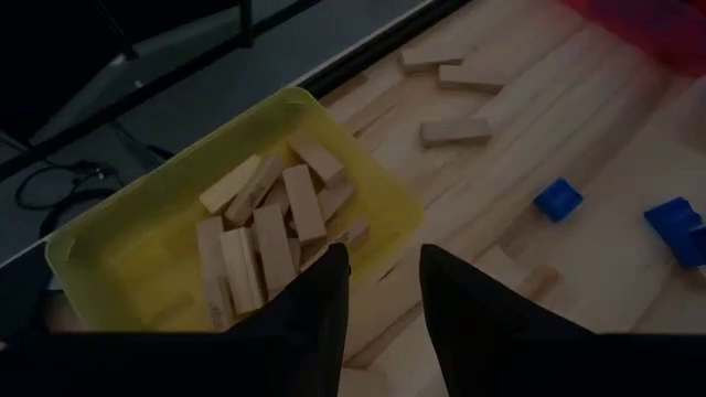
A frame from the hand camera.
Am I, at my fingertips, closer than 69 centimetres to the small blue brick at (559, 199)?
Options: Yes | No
Yes
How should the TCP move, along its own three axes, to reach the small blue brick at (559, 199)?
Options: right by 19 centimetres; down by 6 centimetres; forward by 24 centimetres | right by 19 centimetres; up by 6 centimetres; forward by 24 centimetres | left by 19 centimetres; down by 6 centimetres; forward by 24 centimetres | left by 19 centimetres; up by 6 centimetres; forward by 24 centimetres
right by 19 centimetres; down by 6 centimetres; forward by 24 centimetres
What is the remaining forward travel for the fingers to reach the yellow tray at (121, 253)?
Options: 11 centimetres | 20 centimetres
20 centimetres
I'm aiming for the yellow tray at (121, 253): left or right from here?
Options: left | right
left
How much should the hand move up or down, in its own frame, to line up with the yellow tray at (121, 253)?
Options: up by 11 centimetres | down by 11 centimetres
down by 11 centimetres
